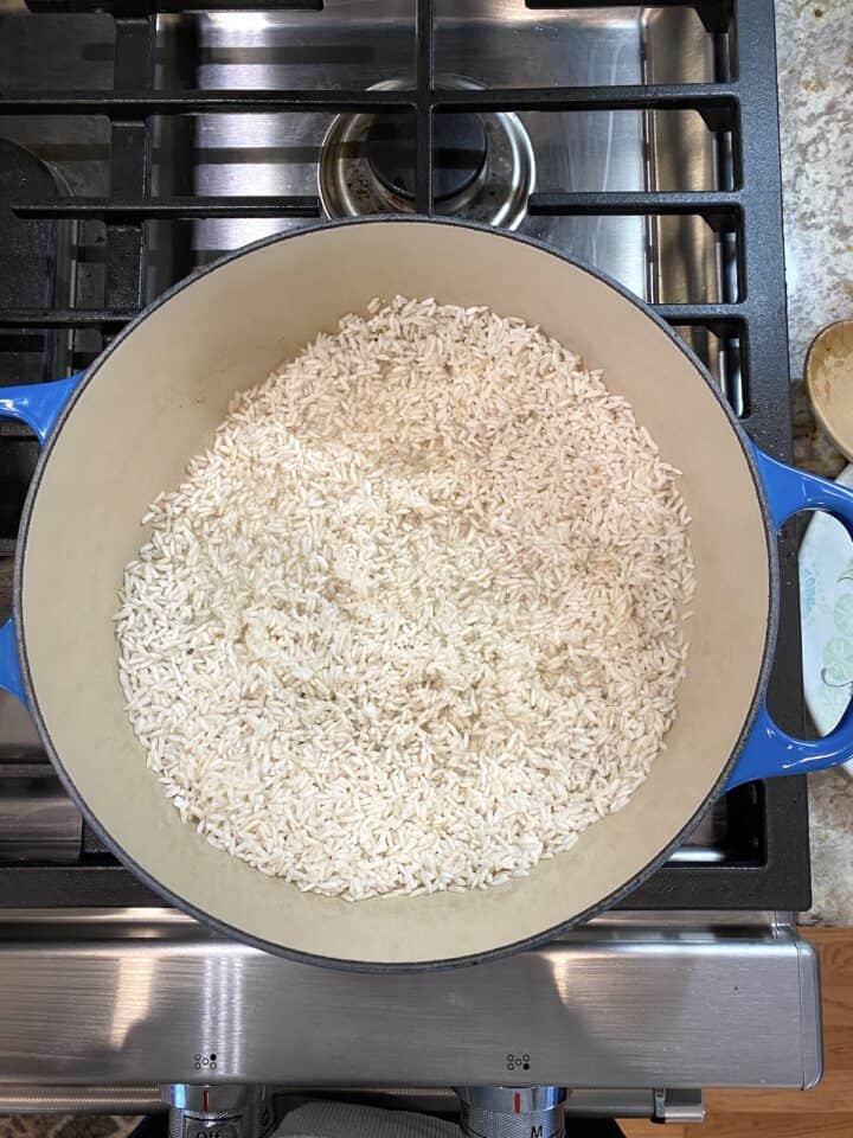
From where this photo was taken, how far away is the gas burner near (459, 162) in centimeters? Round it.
64
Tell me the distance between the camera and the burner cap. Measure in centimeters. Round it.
64
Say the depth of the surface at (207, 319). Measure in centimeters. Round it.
59
